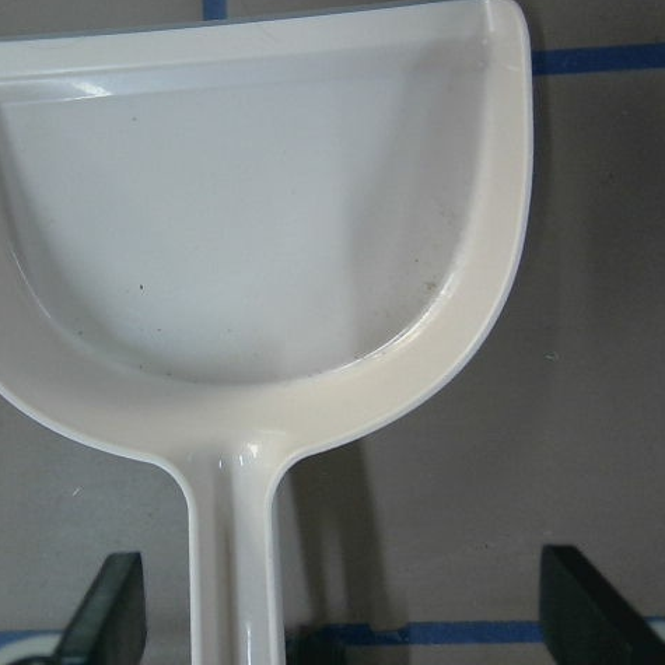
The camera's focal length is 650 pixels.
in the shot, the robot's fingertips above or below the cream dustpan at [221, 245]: below
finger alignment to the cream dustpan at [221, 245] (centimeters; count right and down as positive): [-4.0, -8.0]
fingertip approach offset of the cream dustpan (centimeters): 12.0
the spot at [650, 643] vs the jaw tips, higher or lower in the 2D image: lower
